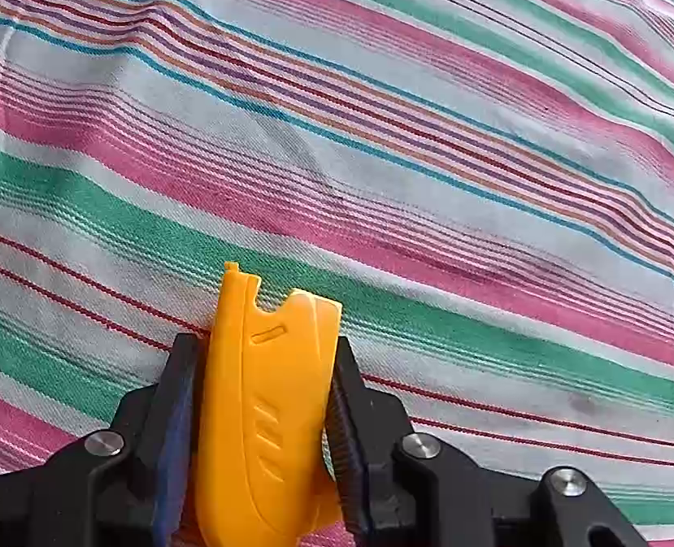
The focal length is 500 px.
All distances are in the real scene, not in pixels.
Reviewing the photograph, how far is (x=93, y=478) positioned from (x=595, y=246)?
18.1 centimetres

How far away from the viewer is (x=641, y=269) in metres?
0.182

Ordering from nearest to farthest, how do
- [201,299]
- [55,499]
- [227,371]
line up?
1. [55,499]
2. [227,371]
3. [201,299]

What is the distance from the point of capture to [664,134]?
220mm

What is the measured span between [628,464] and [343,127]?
159 millimetres

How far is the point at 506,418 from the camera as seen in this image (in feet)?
0.467

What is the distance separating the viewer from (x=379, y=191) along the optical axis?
156 millimetres

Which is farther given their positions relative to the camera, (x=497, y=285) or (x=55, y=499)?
(x=497, y=285)

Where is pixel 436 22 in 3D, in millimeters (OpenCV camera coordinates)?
(46, -106, 193)

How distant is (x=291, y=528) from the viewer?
0.097m

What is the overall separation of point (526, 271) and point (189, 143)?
0.386 feet

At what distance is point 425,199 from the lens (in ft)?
0.525

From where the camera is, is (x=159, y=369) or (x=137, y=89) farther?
(x=137, y=89)

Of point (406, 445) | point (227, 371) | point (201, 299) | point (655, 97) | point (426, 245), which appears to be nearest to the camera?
point (406, 445)

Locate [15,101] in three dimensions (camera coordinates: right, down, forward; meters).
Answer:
(-0.100, -0.053, 0.126)

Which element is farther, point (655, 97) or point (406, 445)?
point (655, 97)

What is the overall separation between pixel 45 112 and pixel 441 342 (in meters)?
0.139

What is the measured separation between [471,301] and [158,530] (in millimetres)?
114

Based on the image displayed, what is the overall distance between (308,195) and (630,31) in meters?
0.251

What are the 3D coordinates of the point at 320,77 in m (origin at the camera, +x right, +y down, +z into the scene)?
(-0.004, -0.068, 0.165)

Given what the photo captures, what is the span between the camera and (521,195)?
0.173 metres

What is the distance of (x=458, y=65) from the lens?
0.615 ft

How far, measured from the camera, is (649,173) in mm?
203
